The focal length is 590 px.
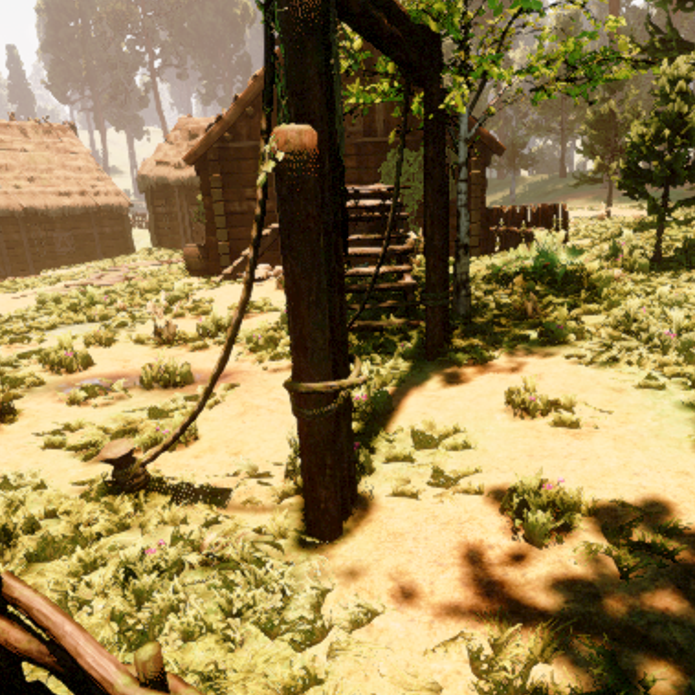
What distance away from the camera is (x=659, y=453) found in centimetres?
416

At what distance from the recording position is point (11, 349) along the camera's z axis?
9.38m

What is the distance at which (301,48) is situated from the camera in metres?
3.29

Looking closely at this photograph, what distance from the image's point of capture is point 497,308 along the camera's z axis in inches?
329

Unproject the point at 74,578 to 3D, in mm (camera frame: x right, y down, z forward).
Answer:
(-1625, 1391, 3420)

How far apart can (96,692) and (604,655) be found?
2.10 metres

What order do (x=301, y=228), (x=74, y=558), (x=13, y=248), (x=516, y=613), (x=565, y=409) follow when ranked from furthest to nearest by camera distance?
(x=13, y=248) > (x=565, y=409) > (x=74, y=558) > (x=301, y=228) > (x=516, y=613)

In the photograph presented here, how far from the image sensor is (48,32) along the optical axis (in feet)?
257

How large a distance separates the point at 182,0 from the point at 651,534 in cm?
8634

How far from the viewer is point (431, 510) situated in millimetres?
3911

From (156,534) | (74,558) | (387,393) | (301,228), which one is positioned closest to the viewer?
(301,228)

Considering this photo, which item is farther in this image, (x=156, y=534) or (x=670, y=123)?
(x=670, y=123)

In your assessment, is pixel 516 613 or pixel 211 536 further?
pixel 211 536

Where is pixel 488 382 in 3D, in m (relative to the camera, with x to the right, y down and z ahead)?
(1.48, 0.39, 6.05)

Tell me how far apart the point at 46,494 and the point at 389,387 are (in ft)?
11.4

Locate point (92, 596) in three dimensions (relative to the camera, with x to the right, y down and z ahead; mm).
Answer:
(-1482, 1466, 3328)

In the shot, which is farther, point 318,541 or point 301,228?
point 318,541

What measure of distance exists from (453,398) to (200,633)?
3475mm

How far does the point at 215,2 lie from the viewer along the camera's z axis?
80.9 meters

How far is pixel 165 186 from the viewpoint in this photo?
32.0m

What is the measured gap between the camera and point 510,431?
4.83 m

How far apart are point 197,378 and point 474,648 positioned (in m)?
5.67

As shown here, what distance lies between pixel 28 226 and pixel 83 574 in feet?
106
